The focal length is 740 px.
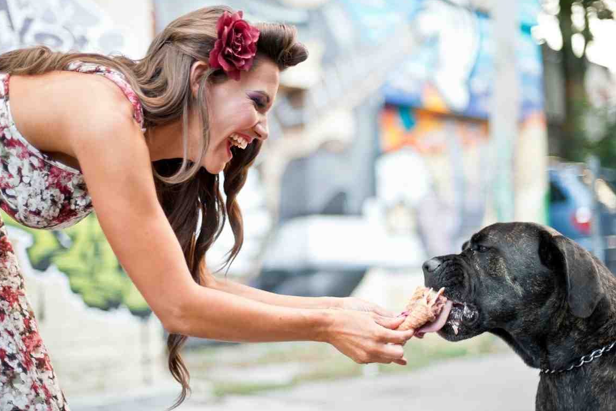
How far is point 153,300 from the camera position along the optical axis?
225 cm

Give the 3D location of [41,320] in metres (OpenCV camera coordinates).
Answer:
(-2.40, 1.04, 6.66)

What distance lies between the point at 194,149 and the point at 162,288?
1.82ft

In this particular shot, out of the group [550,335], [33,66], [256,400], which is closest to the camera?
[33,66]

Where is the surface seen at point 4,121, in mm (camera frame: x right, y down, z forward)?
(-937, -259, 2281)

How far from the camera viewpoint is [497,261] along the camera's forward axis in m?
3.19

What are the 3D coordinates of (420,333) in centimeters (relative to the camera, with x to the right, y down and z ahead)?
(44, 50, 289)

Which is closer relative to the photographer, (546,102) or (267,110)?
(267,110)

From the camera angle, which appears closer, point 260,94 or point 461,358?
point 260,94

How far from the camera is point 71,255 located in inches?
273

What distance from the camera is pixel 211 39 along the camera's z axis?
98.6 inches

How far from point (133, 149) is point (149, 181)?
11 cm

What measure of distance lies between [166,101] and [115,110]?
28 cm

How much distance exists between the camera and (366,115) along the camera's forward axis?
10649mm

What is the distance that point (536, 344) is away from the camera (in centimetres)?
313

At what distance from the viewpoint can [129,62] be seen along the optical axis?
2.55 m

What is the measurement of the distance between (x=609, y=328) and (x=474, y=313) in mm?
534

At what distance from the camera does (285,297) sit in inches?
119

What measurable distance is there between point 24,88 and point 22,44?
4638 millimetres

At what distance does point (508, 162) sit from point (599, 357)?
835 cm

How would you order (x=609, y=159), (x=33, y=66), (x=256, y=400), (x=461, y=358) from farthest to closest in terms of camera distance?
1. (x=609, y=159)
2. (x=461, y=358)
3. (x=256, y=400)
4. (x=33, y=66)

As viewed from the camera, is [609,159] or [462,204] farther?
[609,159]

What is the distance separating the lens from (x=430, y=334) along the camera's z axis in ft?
36.3
